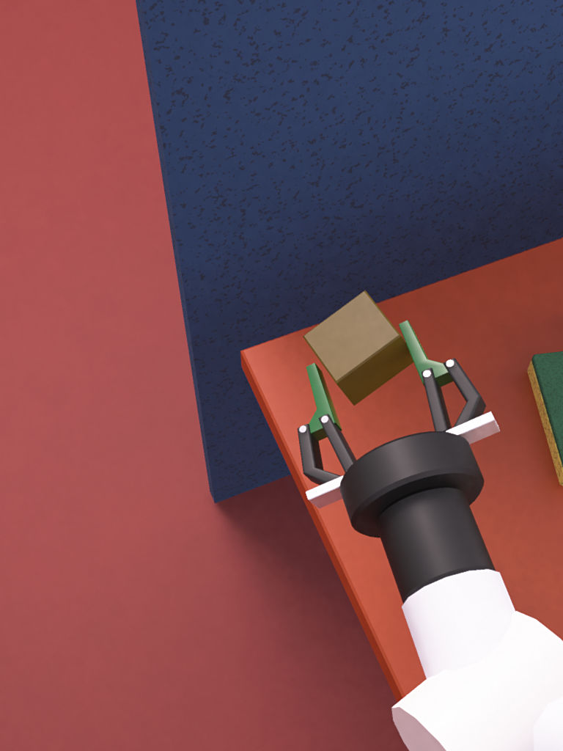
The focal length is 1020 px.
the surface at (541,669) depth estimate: 50 cm.
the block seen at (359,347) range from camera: 63 cm.
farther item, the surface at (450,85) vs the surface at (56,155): The surface at (56,155).
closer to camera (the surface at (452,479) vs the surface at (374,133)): The surface at (452,479).
